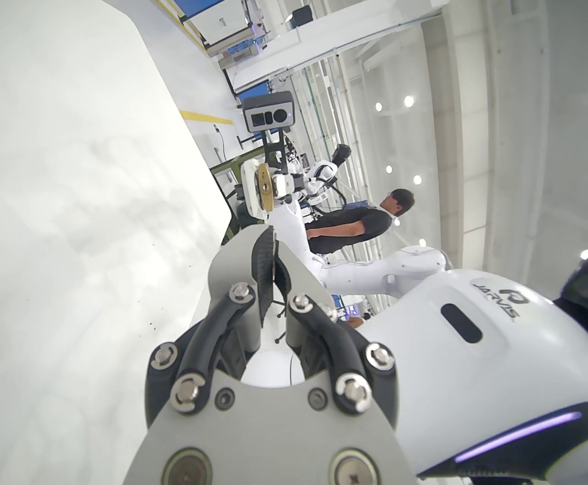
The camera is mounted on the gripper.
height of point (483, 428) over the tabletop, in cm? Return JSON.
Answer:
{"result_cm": 36.0}
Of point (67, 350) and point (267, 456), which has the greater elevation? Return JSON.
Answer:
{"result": "point (267, 456)"}
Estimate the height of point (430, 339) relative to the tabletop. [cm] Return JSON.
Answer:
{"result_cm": 35.8}
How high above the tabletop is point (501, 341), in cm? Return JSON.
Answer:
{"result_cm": 42.2}
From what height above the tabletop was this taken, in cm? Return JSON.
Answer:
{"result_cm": 24.1}
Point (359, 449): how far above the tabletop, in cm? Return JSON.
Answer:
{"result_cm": 23.7}
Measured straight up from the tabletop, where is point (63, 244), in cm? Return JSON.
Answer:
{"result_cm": 0.0}
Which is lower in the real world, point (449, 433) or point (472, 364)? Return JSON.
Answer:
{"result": "point (449, 433)"}
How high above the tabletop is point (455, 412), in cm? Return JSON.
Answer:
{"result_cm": 33.9}
